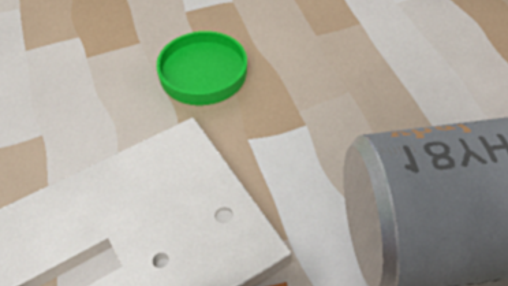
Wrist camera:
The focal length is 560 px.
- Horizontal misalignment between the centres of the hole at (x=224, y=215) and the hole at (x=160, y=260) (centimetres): 3.4
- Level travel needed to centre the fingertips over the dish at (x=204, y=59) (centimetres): 19.7
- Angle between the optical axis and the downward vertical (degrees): 37
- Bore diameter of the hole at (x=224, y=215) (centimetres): 0.9
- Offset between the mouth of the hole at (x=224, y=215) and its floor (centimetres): 0.3
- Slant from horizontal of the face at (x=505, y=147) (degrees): 5
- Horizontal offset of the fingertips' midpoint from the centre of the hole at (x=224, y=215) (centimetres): 9.5
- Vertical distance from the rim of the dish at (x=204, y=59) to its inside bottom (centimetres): 0.8
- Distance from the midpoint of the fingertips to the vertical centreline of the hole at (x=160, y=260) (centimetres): 8.6
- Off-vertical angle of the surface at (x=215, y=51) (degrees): 89
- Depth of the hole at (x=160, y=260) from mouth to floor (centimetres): 0.7
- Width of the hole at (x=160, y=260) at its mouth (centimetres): 0.7
